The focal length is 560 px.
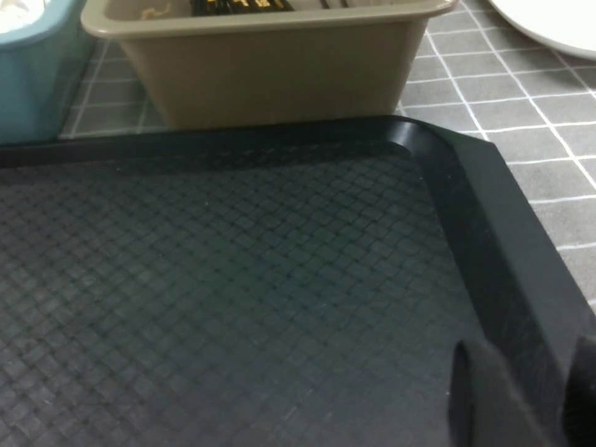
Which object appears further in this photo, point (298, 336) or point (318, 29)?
point (318, 29)

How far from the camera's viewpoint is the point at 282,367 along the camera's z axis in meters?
0.250

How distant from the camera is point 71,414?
24.0 centimetres

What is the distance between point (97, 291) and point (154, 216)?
0.060 meters

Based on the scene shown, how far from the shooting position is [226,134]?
14.87 inches

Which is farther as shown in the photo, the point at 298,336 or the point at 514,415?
the point at 298,336

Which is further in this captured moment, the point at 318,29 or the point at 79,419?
the point at 318,29

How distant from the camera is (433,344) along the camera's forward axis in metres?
0.253

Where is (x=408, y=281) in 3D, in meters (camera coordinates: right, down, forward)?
(0.056, 0.029, 0.282)

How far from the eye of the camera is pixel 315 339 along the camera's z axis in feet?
0.851

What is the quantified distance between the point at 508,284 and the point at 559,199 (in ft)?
0.347

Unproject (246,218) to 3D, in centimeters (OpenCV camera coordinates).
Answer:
(-3.0, -0.3, 32.5)

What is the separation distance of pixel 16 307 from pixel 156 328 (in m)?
0.076

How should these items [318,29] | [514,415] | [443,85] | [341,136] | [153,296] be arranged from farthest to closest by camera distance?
[443,85]
[341,136]
[318,29]
[153,296]
[514,415]

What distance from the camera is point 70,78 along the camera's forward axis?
0.431 metres

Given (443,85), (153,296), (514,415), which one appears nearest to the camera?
(514,415)

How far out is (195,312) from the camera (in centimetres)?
27.6

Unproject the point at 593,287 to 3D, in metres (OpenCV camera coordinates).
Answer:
(0.149, 0.032, 0.278)

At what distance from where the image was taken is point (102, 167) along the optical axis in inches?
14.81

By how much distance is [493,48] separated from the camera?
0.474 m

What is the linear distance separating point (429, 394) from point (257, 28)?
21.8 centimetres

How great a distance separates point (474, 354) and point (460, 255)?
197 millimetres

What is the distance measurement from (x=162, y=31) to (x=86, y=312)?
160mm
